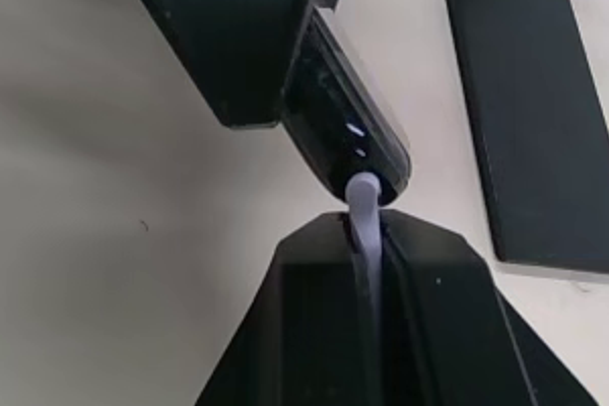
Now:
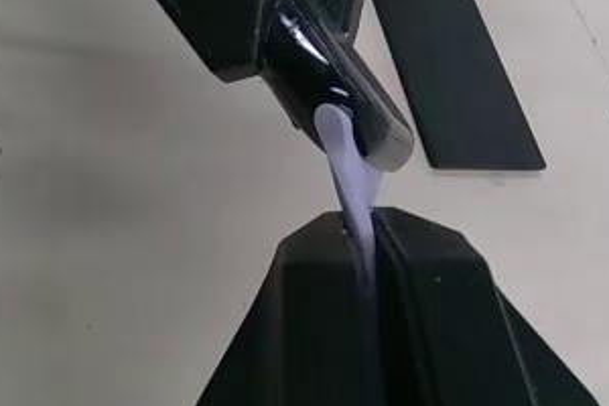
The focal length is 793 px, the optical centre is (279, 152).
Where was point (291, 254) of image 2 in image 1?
on the gripper
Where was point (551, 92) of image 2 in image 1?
out of view
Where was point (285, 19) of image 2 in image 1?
moved
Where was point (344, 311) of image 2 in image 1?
on the gripper
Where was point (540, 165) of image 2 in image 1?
out of view
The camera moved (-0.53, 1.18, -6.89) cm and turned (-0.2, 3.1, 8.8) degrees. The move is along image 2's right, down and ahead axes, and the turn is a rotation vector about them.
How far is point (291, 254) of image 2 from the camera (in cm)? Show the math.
In image 1: it moves with the camera, so can't triangulate
Depth by eye ~ 7.9 cm
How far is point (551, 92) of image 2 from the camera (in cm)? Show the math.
In image 1: out of view, so can't triangulate
Depth by eye ~ 31.3 cm
